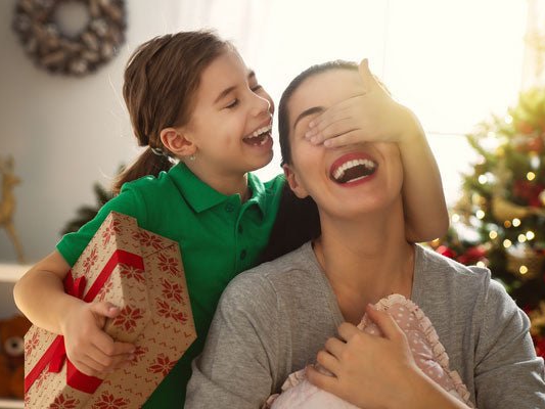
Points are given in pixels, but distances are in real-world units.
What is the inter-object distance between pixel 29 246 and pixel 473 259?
2.45 metres

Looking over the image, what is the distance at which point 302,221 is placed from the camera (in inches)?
66.4

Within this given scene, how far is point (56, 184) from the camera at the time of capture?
13.7ft

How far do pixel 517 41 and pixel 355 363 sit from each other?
373 centimetres

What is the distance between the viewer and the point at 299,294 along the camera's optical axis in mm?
1330

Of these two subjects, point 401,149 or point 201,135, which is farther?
point 201,135

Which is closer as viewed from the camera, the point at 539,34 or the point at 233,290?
the point at 233,290

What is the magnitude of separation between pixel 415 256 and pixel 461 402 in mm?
345

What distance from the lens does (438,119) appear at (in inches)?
172

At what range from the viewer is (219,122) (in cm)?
167

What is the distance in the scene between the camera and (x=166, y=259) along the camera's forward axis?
133cm

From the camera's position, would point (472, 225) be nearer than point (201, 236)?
No

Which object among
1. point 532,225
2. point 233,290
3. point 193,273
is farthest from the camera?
point 532,225

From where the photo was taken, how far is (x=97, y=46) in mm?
4195

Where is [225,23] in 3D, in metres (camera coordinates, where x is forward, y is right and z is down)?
(4.25, -0.27, -1.04)

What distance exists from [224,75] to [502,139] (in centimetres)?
172

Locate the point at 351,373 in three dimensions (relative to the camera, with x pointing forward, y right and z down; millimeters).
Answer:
(1172, 124, 267)

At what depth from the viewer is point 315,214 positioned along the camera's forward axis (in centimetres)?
169

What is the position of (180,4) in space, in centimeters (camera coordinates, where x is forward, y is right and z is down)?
(427, -53, -115)

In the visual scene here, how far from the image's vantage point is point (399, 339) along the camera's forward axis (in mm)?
1218

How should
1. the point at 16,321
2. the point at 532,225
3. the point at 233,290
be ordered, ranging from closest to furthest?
the point at 233,290, the point at 532,225, the point at 16,321

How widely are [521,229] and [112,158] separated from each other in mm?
2312

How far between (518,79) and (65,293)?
3763mm
